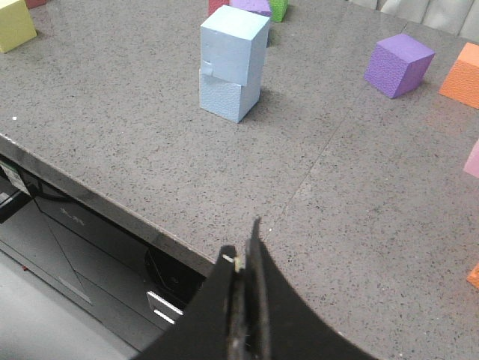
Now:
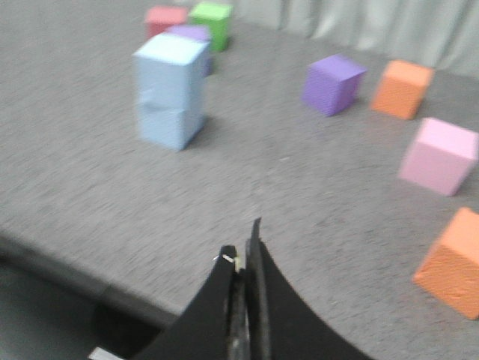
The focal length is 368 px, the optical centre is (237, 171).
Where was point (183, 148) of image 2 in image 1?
[241, 121]
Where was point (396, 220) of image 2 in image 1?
[454, 213]
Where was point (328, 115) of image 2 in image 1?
[391, 97]
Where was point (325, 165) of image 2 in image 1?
[384, 150]
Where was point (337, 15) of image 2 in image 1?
out of view
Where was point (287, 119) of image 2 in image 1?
[347, 99]
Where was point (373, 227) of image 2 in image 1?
[430, 219]
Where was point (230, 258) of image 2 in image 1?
on the gripper
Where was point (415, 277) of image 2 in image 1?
[470, 275]
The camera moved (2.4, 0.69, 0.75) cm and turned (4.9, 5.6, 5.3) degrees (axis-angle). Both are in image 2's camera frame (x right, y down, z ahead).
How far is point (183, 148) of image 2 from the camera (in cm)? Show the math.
Match in image 1: (241, 121)
Lens distortion: small
Corrected for the turn = (241, 121) rotated by (-4.9, -5.6, -5.3) degrees = (202, 154)
Parallax in x = 202 - 183 = 19 px
Pixels from centre = 202 - 237 = -35 px
Depth = (focal length * move right - pixels from centre * move ahead) / parallax = (368 * 2.4 - (-35) * 0.75) / 19 = (883.2 - (-26.25)) / 19 = 909.45 / 19 = 47.9 cm
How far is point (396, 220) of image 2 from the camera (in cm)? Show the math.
Match in image 1: (454, 213)
Lens distortion: small
Corrected for the turn = (454, 213) rotated by (-4.9, -5.6, -5.3) degrees = (414, 224)
Parallax in x = 414 - 396 = 18 px
Pixels from centre = 414 - 237 = 177 px
Depth = (focal length * move right - pixels from centre * move ahead) / parallax = (368 * 2.4 - 177 * 0.75) / 18 = (883.2 - 132.75) / 18 = 750.45 / 18 = 41.7 cm
